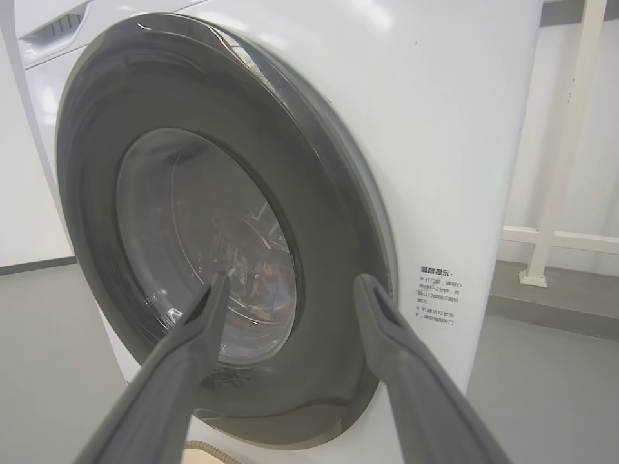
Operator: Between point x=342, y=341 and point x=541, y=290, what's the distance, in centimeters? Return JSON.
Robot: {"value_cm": 99.5}
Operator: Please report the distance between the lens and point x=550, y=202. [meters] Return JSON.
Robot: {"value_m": 0.991}
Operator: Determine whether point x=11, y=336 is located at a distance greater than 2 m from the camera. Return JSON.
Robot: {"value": false}
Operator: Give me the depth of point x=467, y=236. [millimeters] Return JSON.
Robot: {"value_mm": 227}
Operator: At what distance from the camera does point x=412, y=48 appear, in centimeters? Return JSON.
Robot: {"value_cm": 20.9}
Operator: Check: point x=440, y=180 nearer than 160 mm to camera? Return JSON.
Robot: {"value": false}
